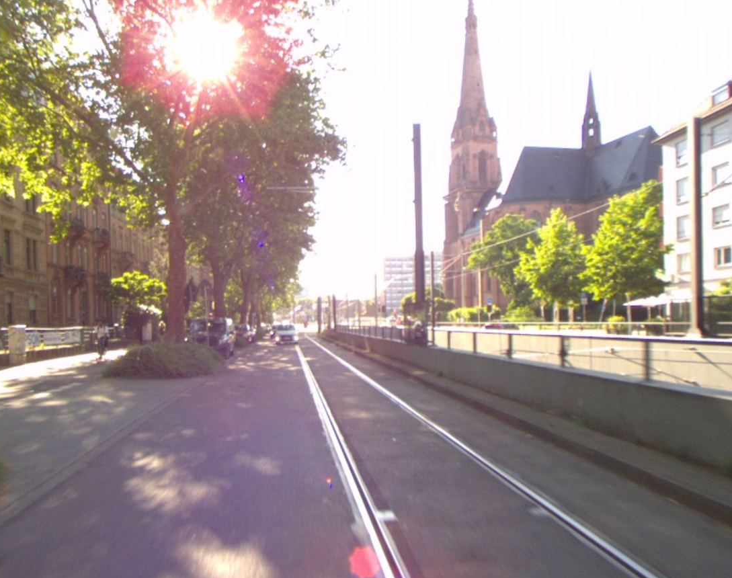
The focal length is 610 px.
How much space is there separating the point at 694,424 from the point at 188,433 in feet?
21.4

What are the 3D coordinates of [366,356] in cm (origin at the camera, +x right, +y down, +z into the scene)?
(-16, 279, 2498)

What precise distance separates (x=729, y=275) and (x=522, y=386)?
42.5m

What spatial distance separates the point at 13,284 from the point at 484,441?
3315 cm

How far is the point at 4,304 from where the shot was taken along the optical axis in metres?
31.7

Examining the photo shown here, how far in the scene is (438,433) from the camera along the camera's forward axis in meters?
9.03

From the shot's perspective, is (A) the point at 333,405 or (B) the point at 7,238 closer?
(A) the point at 333,405

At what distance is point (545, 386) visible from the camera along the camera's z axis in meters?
8.95

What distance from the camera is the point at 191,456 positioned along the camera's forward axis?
24.6ft

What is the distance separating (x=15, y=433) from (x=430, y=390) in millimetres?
8241

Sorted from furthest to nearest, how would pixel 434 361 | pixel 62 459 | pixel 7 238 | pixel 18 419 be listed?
pixel 7 238
pixel 434 361
pixel 18 419
pixel 62 459

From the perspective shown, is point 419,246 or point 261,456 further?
point 419,246

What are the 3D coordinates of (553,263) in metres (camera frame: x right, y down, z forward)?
(14.12, -1.81, 50.33)

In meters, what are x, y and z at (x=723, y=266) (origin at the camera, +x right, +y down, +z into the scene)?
(24.43, -1.37, 46.69)

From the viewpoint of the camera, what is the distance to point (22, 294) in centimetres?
3428

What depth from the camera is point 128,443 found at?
8378 mm

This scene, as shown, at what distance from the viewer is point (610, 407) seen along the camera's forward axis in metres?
7.21

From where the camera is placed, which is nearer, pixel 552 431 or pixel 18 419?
pixel 552 431

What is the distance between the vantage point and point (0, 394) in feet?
42.5

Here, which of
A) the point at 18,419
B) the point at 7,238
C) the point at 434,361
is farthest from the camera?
the point at 7,238

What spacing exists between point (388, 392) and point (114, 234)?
48056 millimetres

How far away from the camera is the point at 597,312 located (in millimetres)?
83067

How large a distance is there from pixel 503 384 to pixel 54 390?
10.2 meters
